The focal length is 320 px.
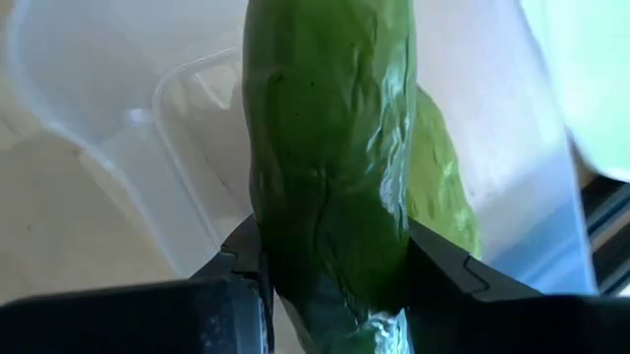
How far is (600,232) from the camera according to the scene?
0.712 feet

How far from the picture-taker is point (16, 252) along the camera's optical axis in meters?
0.14

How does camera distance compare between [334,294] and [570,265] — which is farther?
[570,265]

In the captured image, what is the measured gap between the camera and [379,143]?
65mm

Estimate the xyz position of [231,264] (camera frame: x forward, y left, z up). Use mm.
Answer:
(69, 18, -19)

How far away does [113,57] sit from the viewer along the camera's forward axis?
13.7 cm

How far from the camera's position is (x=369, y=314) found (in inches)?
3.03

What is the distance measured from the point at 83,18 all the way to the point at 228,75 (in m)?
0.06

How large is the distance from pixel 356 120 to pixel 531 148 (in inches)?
7.87

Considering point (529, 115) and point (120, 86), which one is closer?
point (120, 86)

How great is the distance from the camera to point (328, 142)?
0.06m

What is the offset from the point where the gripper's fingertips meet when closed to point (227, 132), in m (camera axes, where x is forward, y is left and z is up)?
(0.045, 0.052, 0.040)

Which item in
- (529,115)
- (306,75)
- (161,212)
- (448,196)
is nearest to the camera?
(306,75)

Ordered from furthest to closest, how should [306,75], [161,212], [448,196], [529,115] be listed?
[529,115]
[161,212]
[448,196]
[306,75]

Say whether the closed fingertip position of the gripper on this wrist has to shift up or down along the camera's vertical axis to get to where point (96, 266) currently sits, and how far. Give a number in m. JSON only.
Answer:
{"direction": "down", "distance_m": 0.023}

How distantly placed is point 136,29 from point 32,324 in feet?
0.45

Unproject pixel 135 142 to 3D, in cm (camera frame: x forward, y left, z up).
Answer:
(14.4, 8.1, 1.6)

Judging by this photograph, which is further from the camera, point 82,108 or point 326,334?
point 82,108

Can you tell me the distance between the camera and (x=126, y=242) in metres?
0.15

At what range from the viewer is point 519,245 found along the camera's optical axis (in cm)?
21.7

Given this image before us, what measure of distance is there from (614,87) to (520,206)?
8.4 cm

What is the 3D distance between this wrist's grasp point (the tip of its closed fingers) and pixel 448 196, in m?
0.05

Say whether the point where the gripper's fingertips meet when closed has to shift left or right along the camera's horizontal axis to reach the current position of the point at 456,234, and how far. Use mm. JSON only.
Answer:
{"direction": "right", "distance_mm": 48}

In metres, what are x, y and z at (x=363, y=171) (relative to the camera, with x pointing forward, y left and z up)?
(0.066, -0.010, 0.001)

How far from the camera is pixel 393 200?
7.1 centimetres

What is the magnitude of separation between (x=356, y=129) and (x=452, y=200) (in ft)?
0.28

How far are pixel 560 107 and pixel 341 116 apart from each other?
22.1cm
